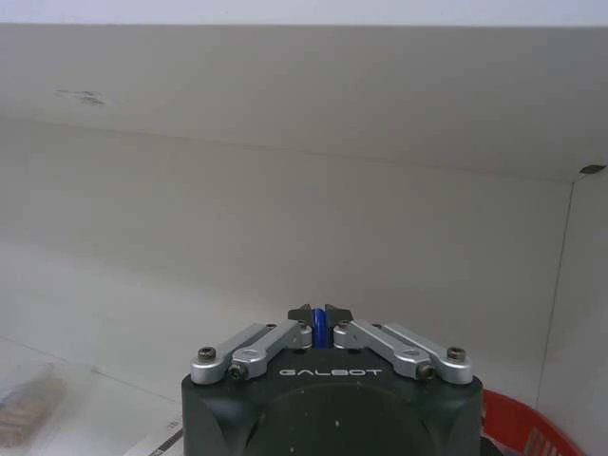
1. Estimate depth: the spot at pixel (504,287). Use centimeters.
~35.5 cm
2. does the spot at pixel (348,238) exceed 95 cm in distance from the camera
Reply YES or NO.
NO
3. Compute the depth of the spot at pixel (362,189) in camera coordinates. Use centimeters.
~40.0 cm
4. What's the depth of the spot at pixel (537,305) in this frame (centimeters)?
~34.7 cm
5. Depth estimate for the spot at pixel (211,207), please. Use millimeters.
~461 mm
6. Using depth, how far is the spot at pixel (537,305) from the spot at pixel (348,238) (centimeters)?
~19.0 cm
